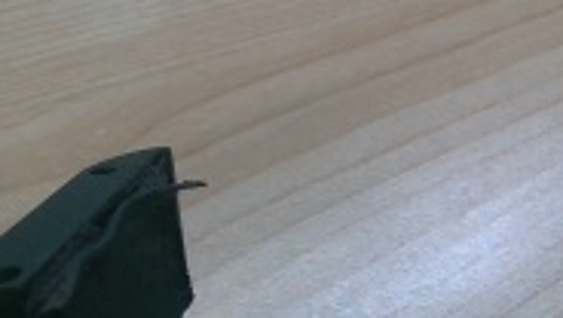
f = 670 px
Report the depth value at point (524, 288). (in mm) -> ~131 millimetres
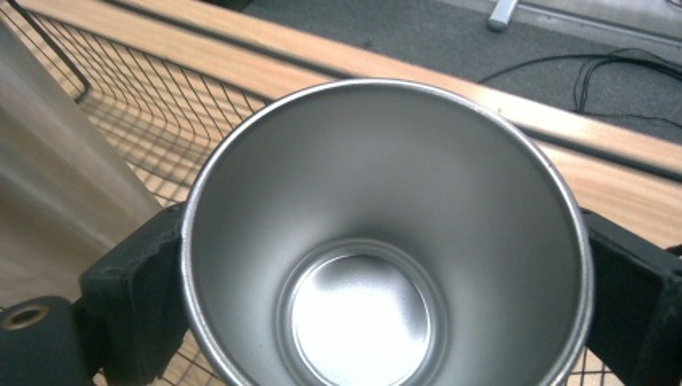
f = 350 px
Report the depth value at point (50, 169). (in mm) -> ~133 millimetres
